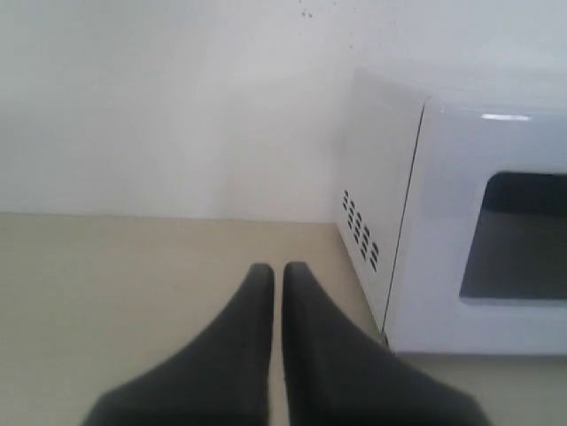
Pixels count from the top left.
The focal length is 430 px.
- What's the difference between how far the spot at pixel (x=57, y=247) is and how far the spot at pixel (x=499, y=343) is from the camera? Measure in centimetres. Return JSON.
- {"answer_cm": 17.4}
- Let me know the depth of the spot at pixel (x=527, y=51). Measure in centimetres. Return JSON.
- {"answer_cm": 56.8}
- Roughly how far is the white wall near (x=177, y=98) from the spot at pixel (x=39, y=44) in the actual scene? Measure in centimetres. Return JSON.
- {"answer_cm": 17.6}
- distance from camera to the white wall near (x=177, y=98)? Measure in centimetres. Return JSON.
- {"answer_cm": 58.1}
